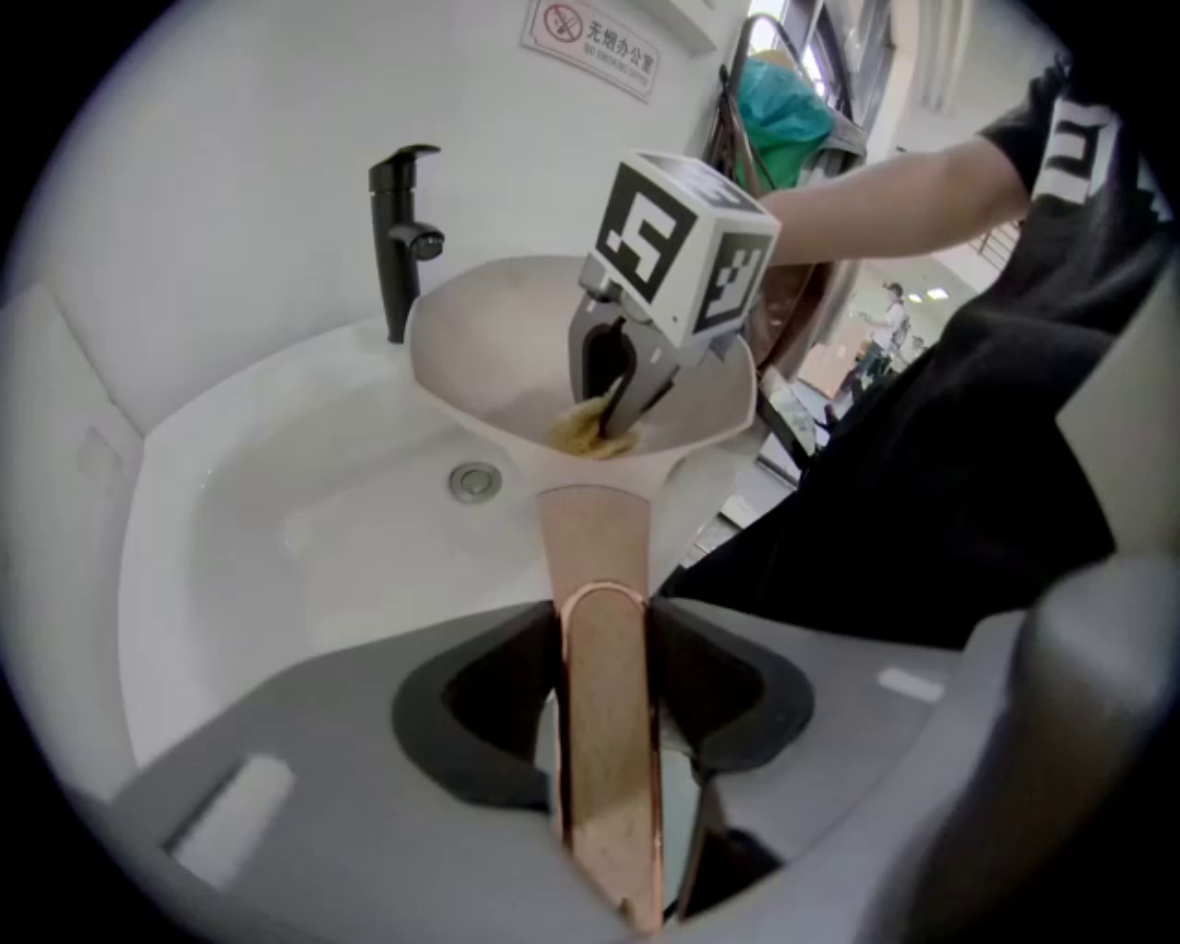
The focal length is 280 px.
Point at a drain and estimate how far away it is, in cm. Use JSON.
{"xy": [472, 480], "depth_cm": 27.8}
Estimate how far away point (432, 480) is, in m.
0.263
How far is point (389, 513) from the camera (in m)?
0.228
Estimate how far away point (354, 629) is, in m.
0.163
